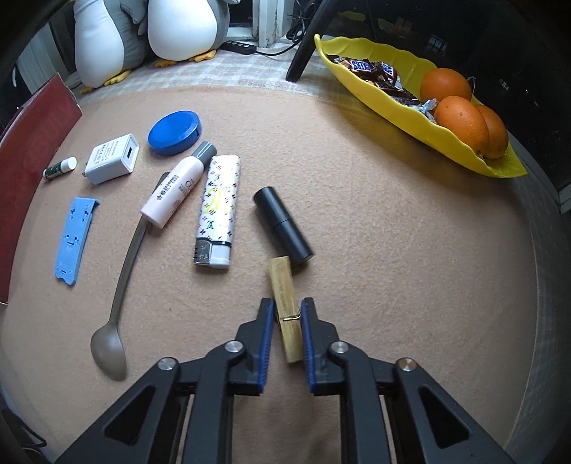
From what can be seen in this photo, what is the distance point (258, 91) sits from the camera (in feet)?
0.639

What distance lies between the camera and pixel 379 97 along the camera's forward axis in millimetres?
141

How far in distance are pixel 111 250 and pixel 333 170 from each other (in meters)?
0.188

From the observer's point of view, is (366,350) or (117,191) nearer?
(366,350)

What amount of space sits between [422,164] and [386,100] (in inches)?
3.06

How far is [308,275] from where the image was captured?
13.9 cm

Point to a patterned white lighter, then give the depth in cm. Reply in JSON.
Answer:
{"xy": [217, 211], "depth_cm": 13.6}

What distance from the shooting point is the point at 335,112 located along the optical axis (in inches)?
7.50

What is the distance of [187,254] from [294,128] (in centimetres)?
13.9

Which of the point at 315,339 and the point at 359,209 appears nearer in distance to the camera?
the point at 315,339

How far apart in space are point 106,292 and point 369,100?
0.890ft

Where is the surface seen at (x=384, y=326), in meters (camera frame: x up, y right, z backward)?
(-0.053, 0.066, -0.131)

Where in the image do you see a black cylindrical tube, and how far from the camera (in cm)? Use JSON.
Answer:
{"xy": [283, 225], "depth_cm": 13.3}

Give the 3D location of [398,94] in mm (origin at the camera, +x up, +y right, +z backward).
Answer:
(174, 128, -183)

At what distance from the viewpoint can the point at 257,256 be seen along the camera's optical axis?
0.140 meters

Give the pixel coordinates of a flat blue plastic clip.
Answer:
(75,241)

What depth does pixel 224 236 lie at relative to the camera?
132mm

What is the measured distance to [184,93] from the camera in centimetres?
19.2

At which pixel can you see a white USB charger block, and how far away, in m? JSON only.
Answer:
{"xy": [112, 159], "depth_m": 0.132}

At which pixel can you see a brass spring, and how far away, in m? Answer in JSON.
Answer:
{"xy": [291, 318], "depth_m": 0.121}

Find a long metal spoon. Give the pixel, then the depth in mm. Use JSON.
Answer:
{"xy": [121, 286], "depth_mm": 123}

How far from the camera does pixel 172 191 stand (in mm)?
131

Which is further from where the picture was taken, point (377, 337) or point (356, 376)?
point (377, 337)
